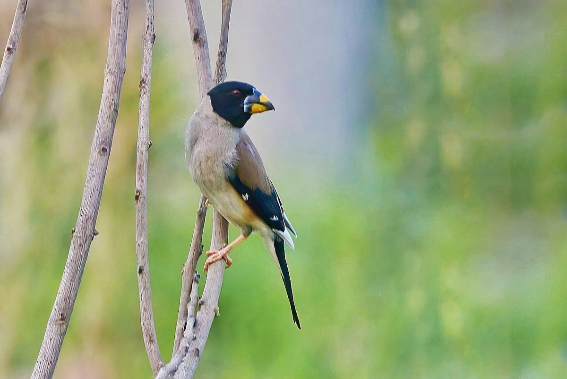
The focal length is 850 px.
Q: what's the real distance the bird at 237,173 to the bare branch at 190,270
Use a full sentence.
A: As the crow flies, the bird at 237,173 to the bare branch at 190,270 is 94 millimeters.
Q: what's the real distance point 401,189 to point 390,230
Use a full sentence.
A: As the crow flies, point 401,189 to point 390,230 is 36 millimeters.
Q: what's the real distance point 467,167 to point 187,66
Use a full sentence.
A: As the crow flies, point 467,167 to point 187,66 is 247 millimeters.
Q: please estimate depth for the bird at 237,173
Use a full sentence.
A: The estimated depth of the bird at 237,173 from the camera is 606 millimeters.
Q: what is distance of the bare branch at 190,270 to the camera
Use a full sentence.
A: The image puts the bare branch at 190,270 at a depth of 543 millimeters.
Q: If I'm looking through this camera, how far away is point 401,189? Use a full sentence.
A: Along the camera's viewing axis, point 401,189 is 703 millimeters out.
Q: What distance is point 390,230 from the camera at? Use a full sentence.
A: As far as I can tell, point 390,230 is 701 millimeters from the camera.
